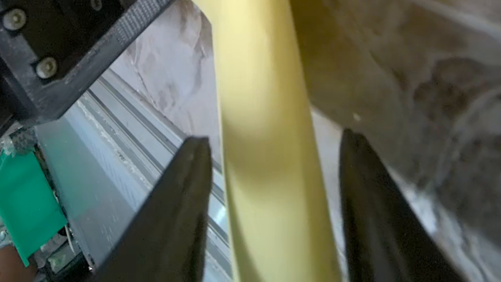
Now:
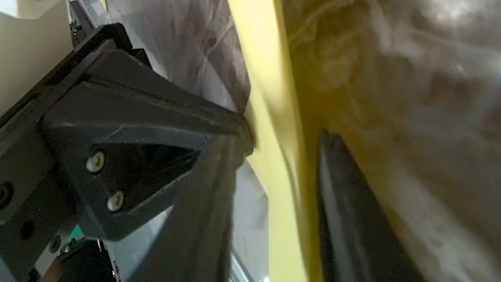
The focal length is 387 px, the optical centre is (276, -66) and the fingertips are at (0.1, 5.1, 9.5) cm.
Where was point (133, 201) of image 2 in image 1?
[68, 67]
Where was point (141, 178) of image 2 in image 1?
[77, 48]
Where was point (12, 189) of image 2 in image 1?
out of view
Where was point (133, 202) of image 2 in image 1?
[68, 67]
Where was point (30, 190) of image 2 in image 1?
out of view
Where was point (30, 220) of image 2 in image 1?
out of view
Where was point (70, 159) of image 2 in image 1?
out of view
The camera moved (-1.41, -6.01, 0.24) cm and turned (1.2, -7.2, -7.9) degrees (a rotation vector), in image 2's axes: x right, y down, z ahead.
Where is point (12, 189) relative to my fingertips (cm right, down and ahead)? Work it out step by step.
In image 1: out of view, so can't triangulate
Depth by eye ≈ 13.7 cm
Right of the camera ≈ -9.4 cm
Down from the camera ≈ 8.4 cm
From the fingertips = (right, down, depth) − fingertips = (-9.4, 8.4, 13.7) − (0.1, 5.1, 9.5) = (-9.5, 3.3, 4.2) cm
Between the fingers? no
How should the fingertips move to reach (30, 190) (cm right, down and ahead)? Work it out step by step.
In image 1: out of view, so can't triangulate
Depth by eye ≈ 14.3 cm
Right of the camera ≈ -9.1 cm
Down from the camera ≈ 8.8 cm
From the fingertips = (right, down, depth) − fingertips = (-9.1, 8.8, 14.3) − (0.1, 5.1, 9.5) = (-9.2, 3.7, 4.8) cm
Between the fingers? no
